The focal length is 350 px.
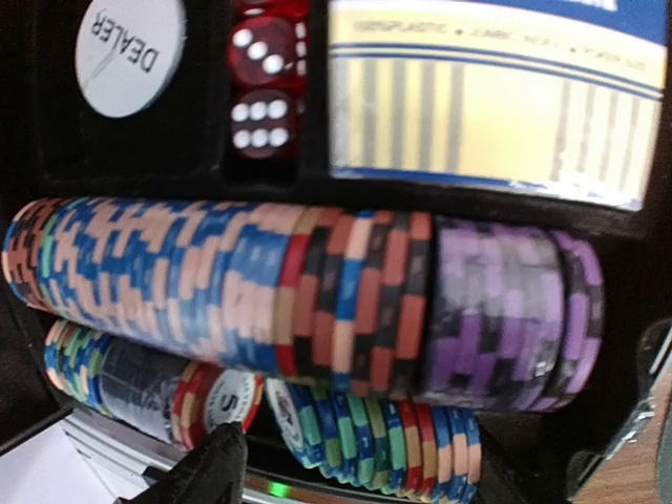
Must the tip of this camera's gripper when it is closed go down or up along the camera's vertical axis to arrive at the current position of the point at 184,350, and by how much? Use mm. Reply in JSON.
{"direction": "up", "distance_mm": 33}

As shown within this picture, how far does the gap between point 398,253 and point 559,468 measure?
9.0 cm

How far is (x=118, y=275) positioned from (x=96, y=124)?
67 mm

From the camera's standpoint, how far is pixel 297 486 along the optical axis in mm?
105

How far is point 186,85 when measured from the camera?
8.3cm

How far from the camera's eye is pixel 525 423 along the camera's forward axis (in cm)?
10.2

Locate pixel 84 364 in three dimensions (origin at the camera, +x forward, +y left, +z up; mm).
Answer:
(92, 87, -34)

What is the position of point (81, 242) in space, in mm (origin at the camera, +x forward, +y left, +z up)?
(69, 64, 5)

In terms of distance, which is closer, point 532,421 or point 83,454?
point 532,421

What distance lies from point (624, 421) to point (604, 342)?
21mm

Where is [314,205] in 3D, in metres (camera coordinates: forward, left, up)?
(0.071, 0.006, 0.012)

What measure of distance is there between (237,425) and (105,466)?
0.929 ft

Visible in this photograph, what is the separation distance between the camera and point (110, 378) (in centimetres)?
9.0

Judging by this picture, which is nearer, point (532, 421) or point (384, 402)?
point (384, 402)

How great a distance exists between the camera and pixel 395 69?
0.055 meters

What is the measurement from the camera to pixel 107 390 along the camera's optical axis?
9.0cm

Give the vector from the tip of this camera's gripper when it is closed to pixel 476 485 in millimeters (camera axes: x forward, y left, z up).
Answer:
(-18, -33, -6)

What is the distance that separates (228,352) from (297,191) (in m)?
0.035

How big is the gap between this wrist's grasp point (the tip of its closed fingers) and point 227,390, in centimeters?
3.9

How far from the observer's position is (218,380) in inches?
3.66

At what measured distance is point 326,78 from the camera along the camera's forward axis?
0.060 m

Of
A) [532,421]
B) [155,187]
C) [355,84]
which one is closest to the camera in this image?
[355,84]

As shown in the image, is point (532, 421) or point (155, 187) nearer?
point (155, 187)

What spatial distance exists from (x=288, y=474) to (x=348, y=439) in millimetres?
44

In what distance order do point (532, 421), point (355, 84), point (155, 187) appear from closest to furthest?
1. point (355, 84)
2. point (155, 187)
3. point (532, 421)

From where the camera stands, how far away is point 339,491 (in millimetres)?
100

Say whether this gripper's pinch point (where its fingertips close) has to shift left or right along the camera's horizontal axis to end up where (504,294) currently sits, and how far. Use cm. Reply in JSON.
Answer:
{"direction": "right", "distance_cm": 2.5}
